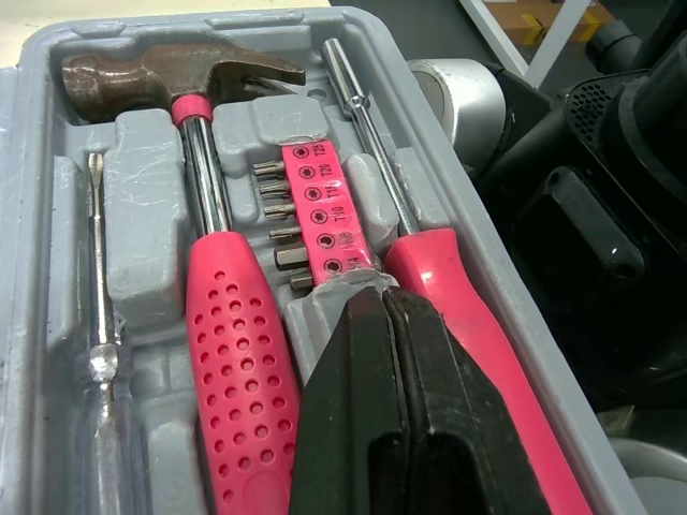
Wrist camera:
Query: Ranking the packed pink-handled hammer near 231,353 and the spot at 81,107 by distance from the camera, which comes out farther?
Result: The spot at 81,107
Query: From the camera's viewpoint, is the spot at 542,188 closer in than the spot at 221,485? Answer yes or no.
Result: No
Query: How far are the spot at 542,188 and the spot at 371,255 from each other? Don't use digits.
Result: Five inches
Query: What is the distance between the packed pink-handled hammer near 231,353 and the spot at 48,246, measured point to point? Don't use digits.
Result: Two inches
